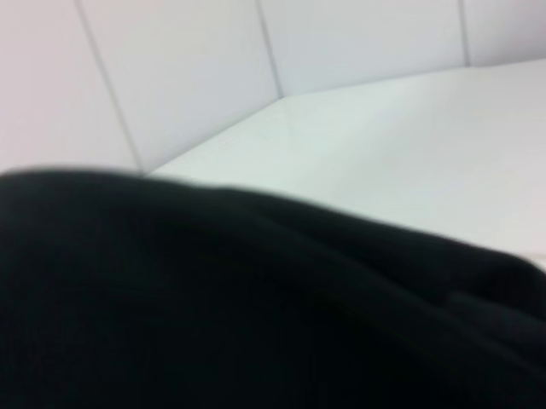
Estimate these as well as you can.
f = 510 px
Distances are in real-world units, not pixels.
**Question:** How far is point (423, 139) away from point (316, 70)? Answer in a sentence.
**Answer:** A string stretched from point (423, 139) to point (316, 70) would measure 47.6cm.

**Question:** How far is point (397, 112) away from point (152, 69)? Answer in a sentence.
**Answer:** A string stretched from point (397, 112) to point (152, 69) would measure 40.6cm.

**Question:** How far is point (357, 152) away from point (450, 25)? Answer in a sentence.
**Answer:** A string stretched from point (357, 152) to point (450, 25) would measure 37.4cm.

